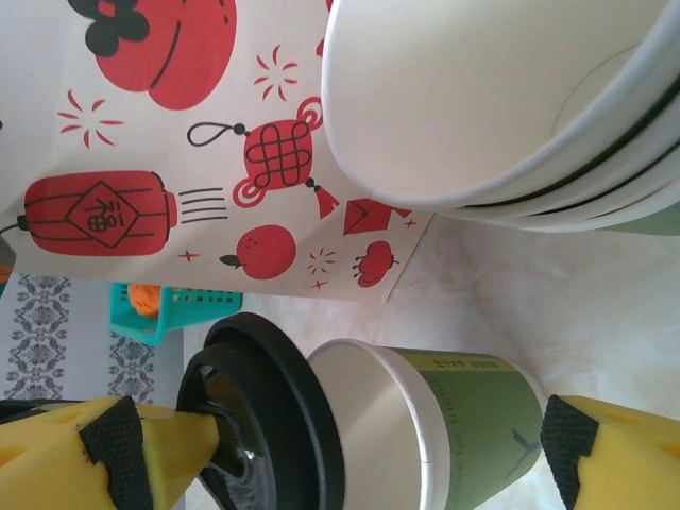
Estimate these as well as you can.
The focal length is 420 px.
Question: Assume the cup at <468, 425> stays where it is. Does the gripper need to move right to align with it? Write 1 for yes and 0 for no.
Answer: 1

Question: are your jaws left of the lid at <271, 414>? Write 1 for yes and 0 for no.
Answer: 0

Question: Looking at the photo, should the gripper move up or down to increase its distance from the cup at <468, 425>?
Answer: up

